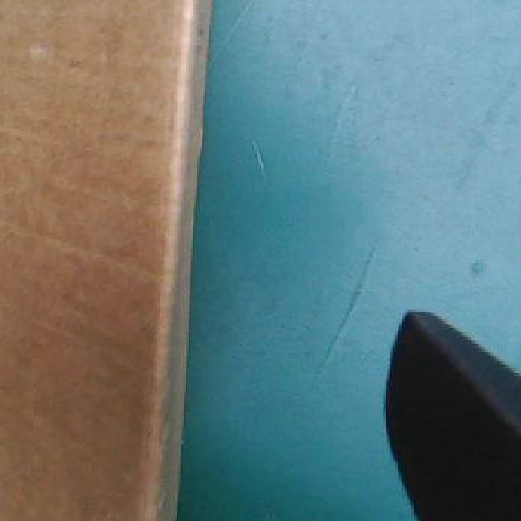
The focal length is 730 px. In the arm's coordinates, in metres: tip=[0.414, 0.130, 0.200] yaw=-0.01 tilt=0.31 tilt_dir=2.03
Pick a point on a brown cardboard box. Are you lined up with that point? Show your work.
Brown cardboard box: at (43, 135)
Going straight down, the gripper lands at: (171, 338)
Error right in the picture ≈ -0.029 m
Error up in the picture ≈ 0.035 m
Picture right, in the arm's axes = (cos(yaw), sin(yaw)) = (cos(-0.01), sin(-0.01)) = (1.000, -0.010)
Picture up, in the arm's axes = (-sin(yaw), cos(yaw)) = (0.010, 1.000)
Move = error right * picture right + error up * picture up = -0.029 * (1.000, -0.010) + 0.035 * (0.010, 1.000) = (-0.029, 0.035) m
Target = tip + move = (0.414, 0.130) + (-0.029, 0.035) = (0.385, 0.165) m
Length of the move = sqrt((-0.029)^2 + 0.035^2) = 0.045 m
Lined up (within 0.02 m)? 0.045 >= 0.02, so no
